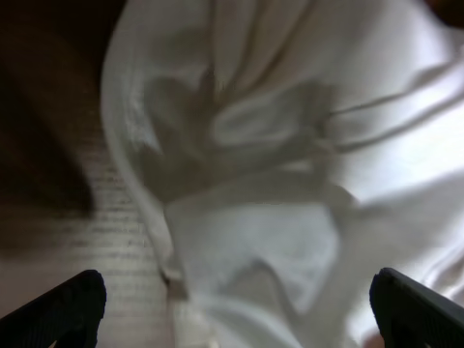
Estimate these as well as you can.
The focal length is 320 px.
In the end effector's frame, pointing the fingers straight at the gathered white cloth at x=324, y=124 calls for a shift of 35 millimetres to the right and 35 millimetres up.
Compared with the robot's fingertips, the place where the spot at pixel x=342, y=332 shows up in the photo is lower.
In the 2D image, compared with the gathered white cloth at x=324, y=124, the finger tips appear lower.
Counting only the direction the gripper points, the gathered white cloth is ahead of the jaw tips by 50 millimetres.
